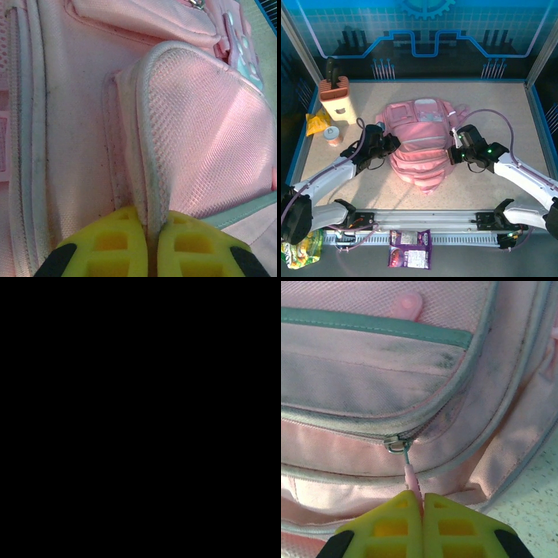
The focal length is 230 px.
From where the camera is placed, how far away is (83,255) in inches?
2.32

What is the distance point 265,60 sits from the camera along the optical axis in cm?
53.9

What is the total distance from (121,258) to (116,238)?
0.044 feet

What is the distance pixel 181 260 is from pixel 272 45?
2.251 ft

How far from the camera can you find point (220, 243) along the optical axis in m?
0.063

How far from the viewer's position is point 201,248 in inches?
2.71

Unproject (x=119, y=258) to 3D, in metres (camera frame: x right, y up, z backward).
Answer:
(-0.005, -0.031, -0.058)

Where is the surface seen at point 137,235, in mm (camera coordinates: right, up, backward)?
(0, -29, -68)

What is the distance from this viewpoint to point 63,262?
0.185 feet

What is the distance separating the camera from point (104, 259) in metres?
0.058

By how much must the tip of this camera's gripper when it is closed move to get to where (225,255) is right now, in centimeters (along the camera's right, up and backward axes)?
(1.7, 0.4, 3.6)

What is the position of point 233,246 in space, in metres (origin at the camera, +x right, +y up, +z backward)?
(0.026, -0.030, -0.061)

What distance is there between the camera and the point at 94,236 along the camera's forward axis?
68 millimetres

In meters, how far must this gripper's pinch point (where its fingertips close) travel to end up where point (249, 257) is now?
0.044

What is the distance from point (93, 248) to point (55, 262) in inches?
0.41

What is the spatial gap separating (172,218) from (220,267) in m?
0.026

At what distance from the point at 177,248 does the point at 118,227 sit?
20 millimetres

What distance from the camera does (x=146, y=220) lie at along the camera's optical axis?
0.075 meters

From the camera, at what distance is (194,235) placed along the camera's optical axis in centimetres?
7.0
